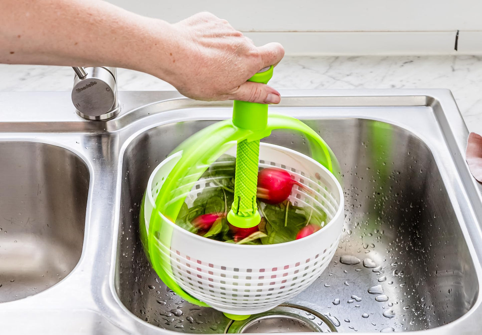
How far into the scene is the green ribbed stem, counting from the camera, in cm? Just the number.
89.7
How far into the scene is point <286, 222>, counting from the camera, in cm? Just the number.
95.2
How far into the scene is the red radish seen at <275, 185>, counting from the camera, in cm? Just the number.
97.6
